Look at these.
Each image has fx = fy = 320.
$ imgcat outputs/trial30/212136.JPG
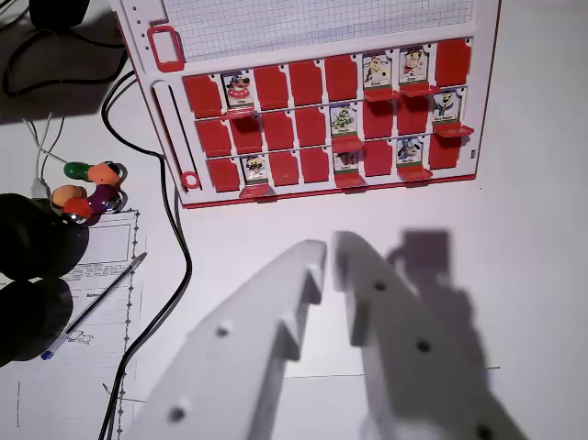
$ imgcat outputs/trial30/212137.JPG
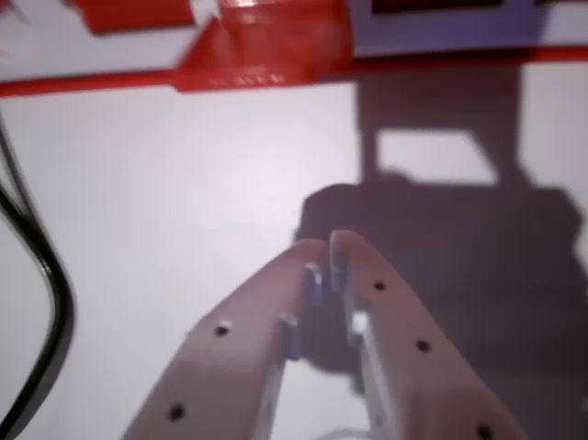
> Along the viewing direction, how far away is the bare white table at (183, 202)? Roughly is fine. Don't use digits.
four inches
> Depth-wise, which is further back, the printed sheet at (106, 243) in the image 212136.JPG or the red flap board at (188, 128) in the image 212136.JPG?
the printed sheet
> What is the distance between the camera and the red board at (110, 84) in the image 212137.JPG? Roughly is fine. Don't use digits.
three inches
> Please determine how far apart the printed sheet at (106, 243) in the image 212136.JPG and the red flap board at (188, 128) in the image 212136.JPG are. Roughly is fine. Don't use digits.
six inches
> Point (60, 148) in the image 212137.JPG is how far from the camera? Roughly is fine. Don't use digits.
four inches
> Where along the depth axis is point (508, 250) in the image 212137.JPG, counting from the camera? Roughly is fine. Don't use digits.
three inches
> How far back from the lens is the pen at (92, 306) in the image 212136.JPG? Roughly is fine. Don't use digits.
thirteen inches
